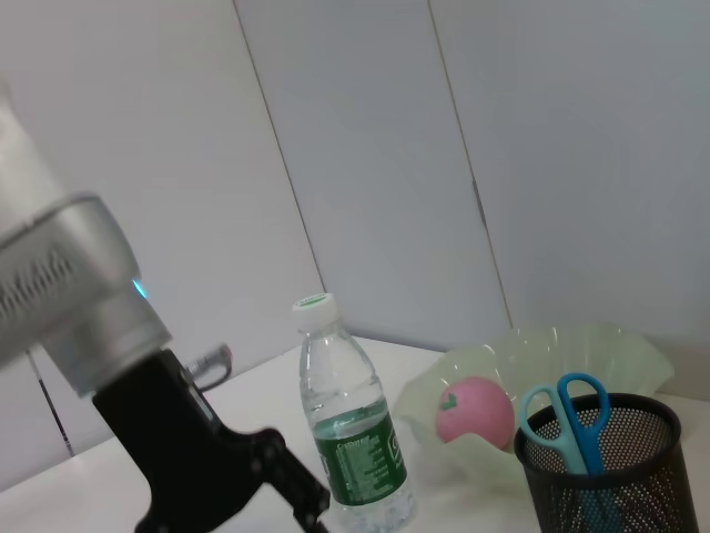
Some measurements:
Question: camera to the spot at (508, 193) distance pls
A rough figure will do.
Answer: 63 centimetres

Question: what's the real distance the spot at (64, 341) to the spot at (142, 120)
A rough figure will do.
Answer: 58 centimetres

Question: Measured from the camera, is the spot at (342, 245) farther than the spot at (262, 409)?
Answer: yes

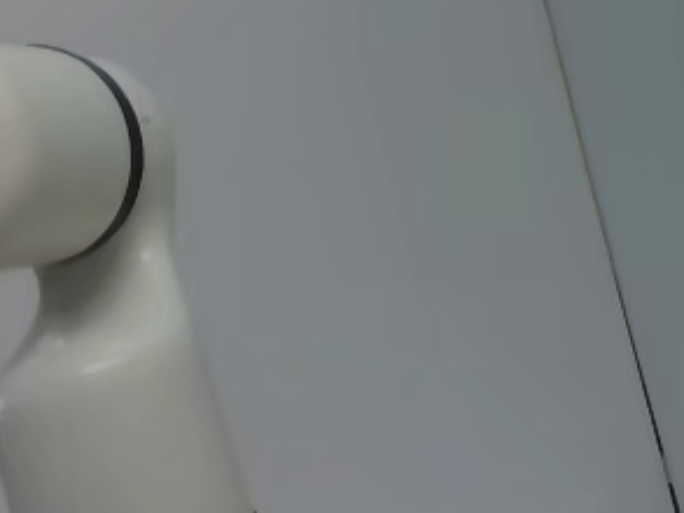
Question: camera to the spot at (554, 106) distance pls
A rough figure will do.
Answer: 92 centimetres

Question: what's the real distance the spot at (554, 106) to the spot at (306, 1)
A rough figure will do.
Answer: 18 centimetres

